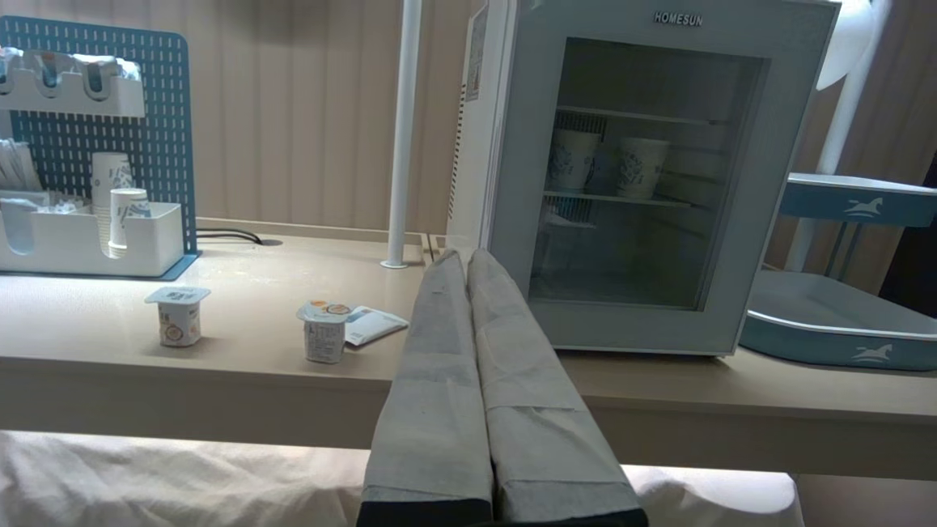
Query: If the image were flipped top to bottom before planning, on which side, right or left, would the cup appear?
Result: right
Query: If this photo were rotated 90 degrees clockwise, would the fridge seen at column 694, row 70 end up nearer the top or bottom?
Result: bottom
